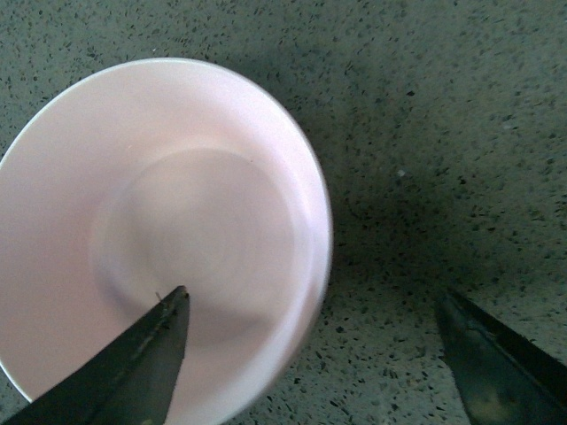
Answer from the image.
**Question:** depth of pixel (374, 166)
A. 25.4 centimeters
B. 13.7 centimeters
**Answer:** B. 13.7 centimeters

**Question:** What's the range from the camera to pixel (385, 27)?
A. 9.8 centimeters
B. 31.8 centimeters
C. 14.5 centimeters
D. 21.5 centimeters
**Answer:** C. 14.5 centimeters

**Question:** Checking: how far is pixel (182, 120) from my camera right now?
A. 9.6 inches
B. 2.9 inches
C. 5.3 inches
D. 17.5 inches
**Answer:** C. 5.3 inches

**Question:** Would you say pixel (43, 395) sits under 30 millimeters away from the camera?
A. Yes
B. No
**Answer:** B. No

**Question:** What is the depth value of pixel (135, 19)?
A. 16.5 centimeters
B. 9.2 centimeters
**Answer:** A. 16.5 centimeters

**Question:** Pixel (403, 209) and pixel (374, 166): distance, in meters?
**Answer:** 0.020 meters

